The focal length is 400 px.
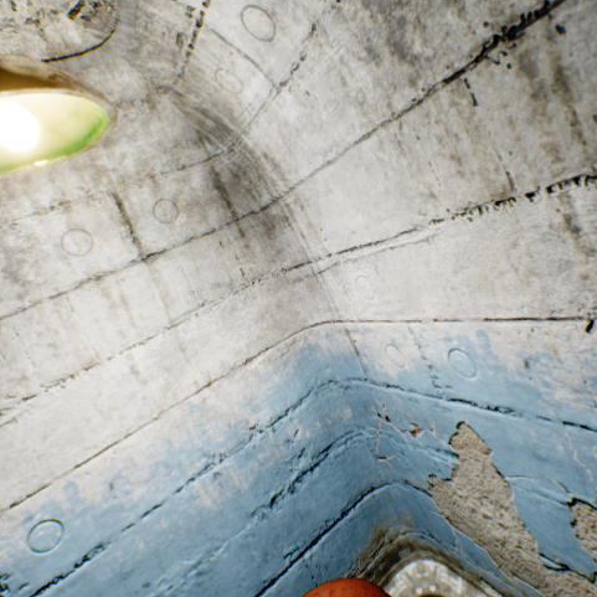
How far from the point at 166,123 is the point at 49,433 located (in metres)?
1.36

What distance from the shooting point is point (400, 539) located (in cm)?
236

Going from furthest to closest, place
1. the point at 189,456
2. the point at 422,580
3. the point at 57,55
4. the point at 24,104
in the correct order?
the point at 422,580
the point at 189,456
the point at 57,55
the point at 24,104

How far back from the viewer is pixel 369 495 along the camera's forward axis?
2.31m

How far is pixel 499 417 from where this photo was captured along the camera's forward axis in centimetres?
134

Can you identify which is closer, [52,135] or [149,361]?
[52,135]

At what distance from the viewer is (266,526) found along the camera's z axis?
2.07 m

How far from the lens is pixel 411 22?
2.86 ft

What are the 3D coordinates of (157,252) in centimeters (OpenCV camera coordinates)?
(-65, -22, 189)

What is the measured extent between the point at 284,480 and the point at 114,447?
824 mm

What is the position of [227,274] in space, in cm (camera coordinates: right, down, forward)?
(-35, -13, 204)

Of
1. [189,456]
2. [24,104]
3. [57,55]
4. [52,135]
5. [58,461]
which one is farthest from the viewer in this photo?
[189,456]

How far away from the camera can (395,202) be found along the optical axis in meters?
1.27

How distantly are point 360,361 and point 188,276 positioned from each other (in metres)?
0.94

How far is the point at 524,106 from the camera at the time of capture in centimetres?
79

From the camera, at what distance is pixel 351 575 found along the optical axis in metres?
2.25

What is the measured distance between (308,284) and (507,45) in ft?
4.70

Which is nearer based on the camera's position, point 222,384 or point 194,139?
point 194,139

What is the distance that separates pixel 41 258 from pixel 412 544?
2.40 meters

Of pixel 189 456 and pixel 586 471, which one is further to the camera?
pixel 189 456

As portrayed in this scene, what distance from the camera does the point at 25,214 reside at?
5.30 feet

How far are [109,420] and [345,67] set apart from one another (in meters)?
1.66

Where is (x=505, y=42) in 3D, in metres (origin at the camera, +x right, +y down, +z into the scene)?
(0.43, -0.54, 0.75)
